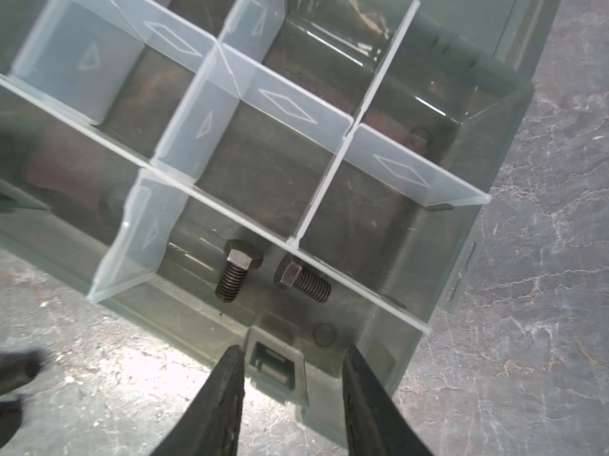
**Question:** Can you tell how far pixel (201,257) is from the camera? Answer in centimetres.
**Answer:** Around 16.5 cm.

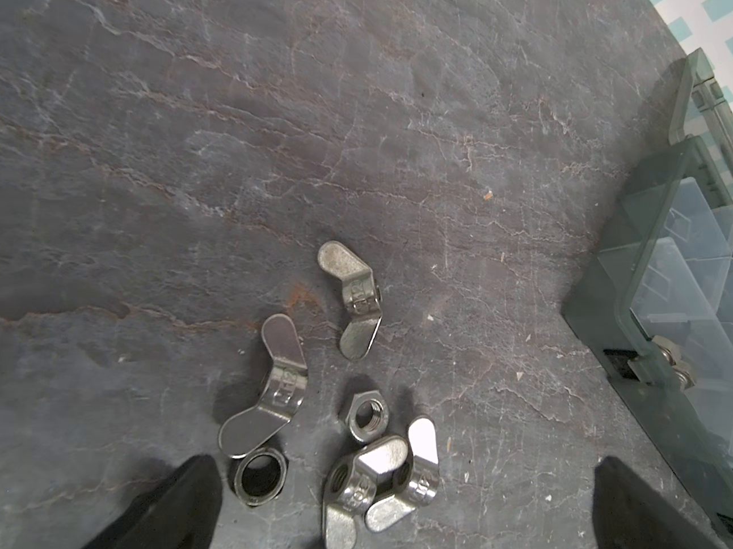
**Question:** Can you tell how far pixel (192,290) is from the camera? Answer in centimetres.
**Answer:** Around 16.8 cm.

